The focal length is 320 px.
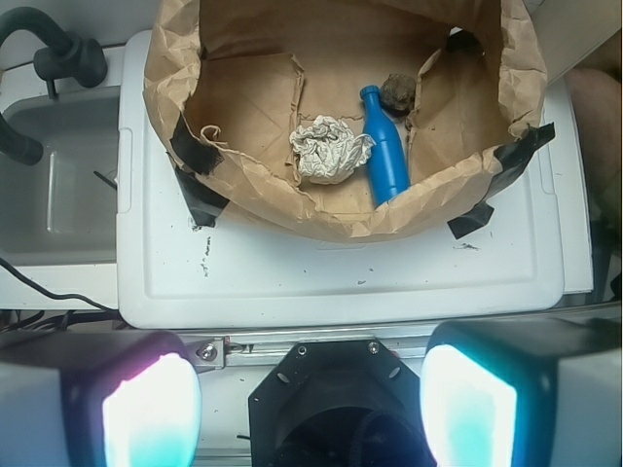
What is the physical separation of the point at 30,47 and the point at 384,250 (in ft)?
1.60

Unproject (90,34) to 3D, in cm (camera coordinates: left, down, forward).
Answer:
(23.5, -23.2, 33.8)

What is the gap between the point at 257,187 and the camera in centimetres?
17.0

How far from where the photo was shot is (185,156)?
177mm

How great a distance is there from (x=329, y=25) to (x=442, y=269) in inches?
9.82

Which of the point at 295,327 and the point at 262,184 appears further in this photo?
the point at 295,327

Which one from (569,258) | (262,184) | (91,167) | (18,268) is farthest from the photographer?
(91,167)

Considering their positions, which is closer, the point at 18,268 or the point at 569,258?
the point at 569,258

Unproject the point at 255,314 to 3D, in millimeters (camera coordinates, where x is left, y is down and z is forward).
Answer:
(37, 70, 294)

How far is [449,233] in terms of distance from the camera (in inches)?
11.46

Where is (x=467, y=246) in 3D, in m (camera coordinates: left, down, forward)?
(-0.157, 0.008, 0.290)

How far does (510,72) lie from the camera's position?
0.646 ft

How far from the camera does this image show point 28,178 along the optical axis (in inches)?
15.79

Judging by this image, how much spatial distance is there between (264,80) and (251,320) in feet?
0.75

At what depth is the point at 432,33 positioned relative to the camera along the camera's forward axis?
291mm

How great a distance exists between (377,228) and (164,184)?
0.743 feet

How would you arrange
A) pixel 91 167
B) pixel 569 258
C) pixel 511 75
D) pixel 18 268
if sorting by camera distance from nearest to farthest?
1. pixel 511 75
2. pixel 569 258
3. pixel 18 268
4. pixel 91 167

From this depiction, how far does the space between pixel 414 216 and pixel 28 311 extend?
1.355 ft

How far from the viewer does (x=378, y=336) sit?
287mm

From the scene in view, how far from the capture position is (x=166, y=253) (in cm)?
30.4

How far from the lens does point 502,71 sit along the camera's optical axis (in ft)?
0.66

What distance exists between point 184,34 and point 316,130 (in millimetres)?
120
